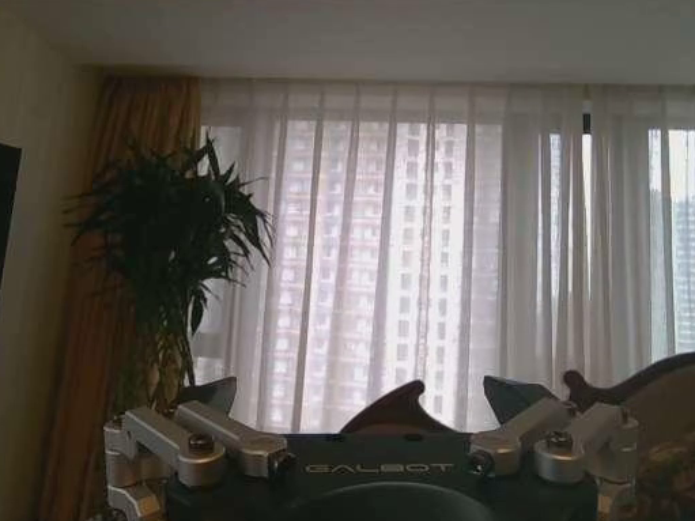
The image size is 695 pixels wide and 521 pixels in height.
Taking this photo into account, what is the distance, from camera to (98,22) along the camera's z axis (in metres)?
2.164

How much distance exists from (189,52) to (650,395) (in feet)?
7.605

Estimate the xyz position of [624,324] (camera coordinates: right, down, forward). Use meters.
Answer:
(1.289, 0.298, 2.509)

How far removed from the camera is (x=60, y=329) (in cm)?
254.6

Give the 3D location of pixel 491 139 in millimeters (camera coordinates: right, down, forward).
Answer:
(717, -603, 2689)

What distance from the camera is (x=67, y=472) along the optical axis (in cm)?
242.1

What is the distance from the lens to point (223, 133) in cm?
280.8

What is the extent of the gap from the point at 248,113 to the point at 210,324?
3.663ft

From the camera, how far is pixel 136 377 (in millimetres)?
1935

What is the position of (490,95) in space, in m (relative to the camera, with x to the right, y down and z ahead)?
(0.720, -0.831, 2.723)

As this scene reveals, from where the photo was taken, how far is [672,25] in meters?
1.999

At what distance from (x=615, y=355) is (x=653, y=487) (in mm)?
1001

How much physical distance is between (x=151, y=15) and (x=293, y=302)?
1.388 meters

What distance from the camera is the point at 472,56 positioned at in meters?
2.319

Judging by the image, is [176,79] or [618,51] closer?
[618,51]

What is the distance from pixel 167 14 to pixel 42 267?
124.7cm

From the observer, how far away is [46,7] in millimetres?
2061

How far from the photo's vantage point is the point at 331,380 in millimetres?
2552

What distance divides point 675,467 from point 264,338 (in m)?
1.726
